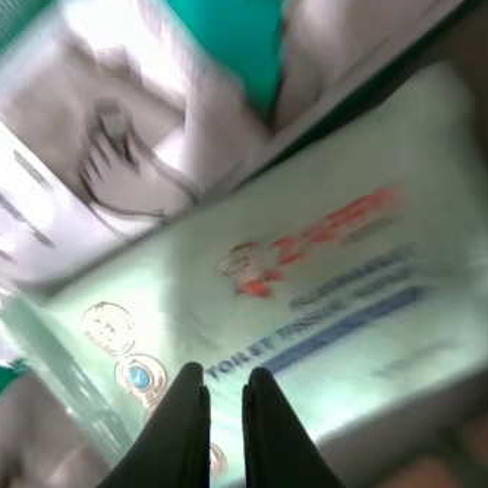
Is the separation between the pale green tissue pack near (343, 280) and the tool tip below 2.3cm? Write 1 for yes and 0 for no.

0

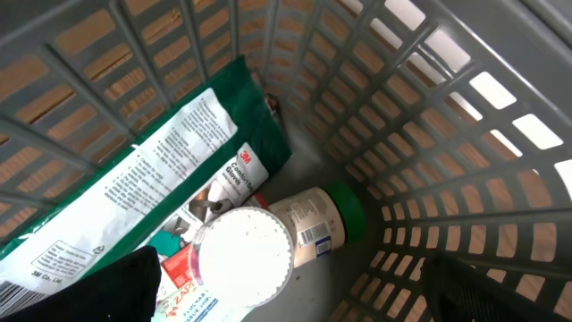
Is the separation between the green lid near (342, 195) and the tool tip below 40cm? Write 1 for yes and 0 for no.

1

